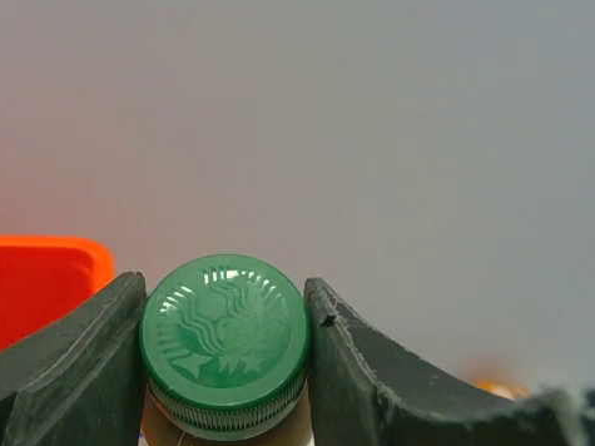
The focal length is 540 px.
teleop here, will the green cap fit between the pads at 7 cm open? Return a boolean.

True

